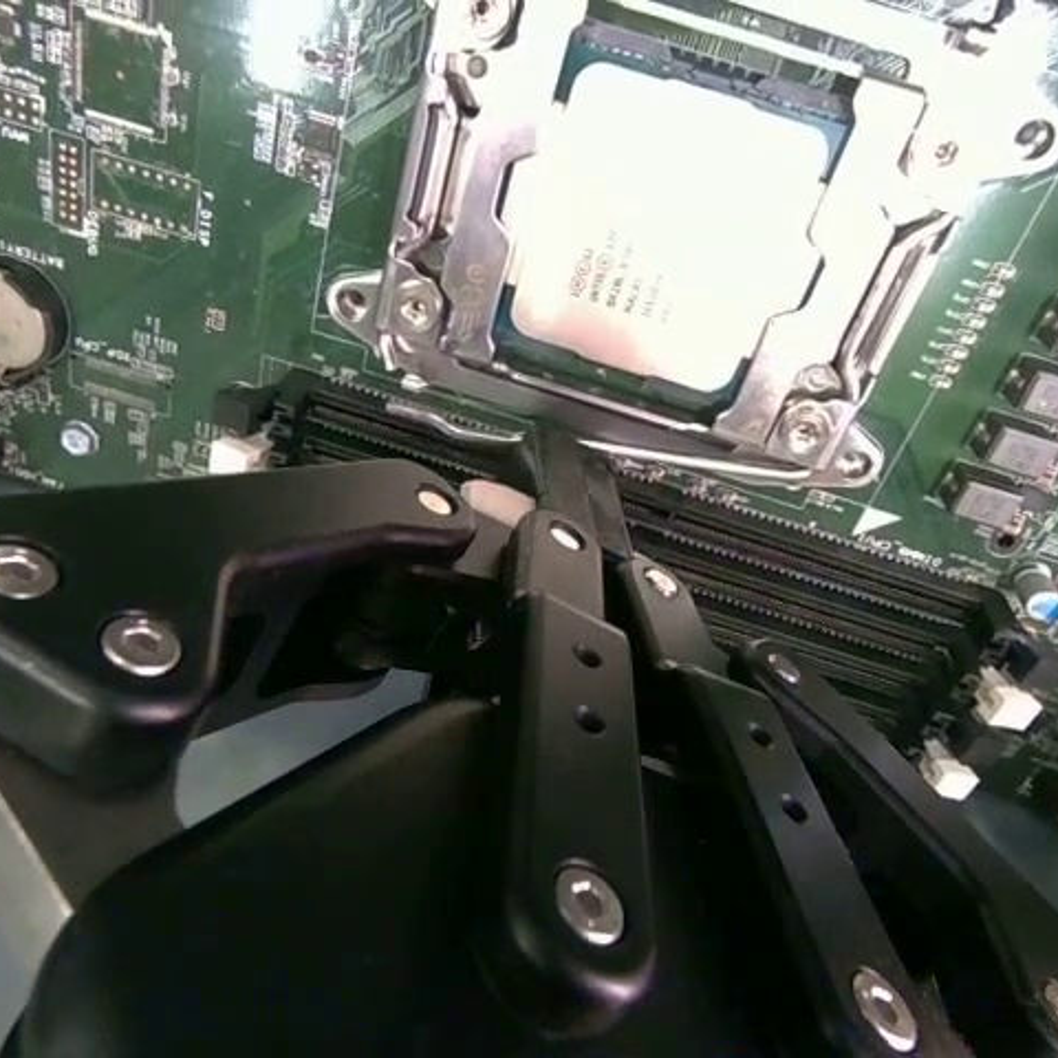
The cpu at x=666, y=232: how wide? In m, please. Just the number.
0.049

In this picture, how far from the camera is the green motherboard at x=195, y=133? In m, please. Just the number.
0.149

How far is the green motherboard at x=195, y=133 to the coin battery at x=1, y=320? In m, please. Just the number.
0.055

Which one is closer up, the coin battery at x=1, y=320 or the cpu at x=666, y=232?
cpu

